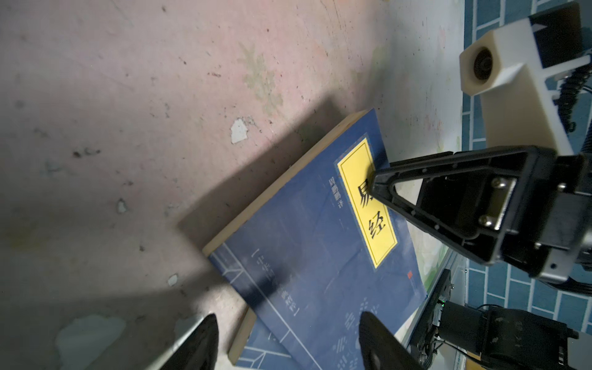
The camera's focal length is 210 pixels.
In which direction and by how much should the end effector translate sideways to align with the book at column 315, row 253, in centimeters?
right 1.7 cm
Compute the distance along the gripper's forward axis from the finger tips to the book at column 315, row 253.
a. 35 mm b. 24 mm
a.
